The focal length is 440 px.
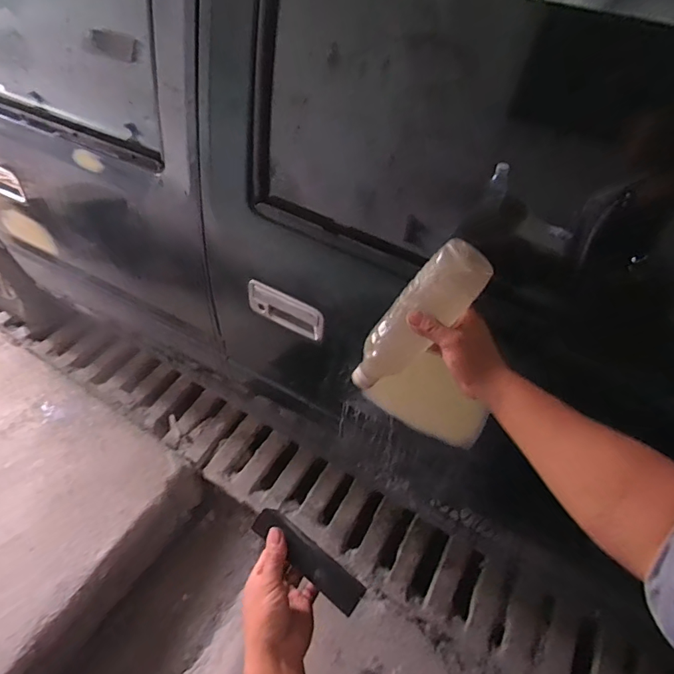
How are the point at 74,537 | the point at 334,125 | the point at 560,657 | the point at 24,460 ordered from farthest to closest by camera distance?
the point at 334,125 > the point at 24,460 > the point at 74,537 > the point at 560,657

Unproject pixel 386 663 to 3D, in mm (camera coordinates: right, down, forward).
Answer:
(137, 904, 1232)

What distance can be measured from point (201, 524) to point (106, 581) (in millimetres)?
344

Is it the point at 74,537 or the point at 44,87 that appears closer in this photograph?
the point at 74,537

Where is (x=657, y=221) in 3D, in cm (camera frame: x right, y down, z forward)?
(73.0, -26.3, 101.3)

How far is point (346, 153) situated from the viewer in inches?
76.78

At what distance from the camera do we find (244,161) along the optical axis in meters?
0.684

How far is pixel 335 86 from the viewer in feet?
5.944

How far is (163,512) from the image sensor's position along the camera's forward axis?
1.584 m

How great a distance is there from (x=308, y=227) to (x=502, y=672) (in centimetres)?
135.0

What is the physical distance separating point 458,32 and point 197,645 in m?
2.149

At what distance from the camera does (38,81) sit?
6.789ft

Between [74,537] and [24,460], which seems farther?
[24,460]

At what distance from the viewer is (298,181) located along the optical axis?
6.543ft

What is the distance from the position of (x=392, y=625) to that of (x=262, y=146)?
4.292 ft

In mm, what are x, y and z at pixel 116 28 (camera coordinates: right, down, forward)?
(-909, -1270, 1831)

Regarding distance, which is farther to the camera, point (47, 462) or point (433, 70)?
point (47, 462)

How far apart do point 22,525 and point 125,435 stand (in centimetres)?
41.6

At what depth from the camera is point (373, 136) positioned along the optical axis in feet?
6.063

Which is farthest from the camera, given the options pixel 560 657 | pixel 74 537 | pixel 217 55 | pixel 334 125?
pixel 334 125

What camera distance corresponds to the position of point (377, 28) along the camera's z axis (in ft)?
5.191

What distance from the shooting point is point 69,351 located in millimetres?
2123

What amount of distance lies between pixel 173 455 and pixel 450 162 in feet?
4.627
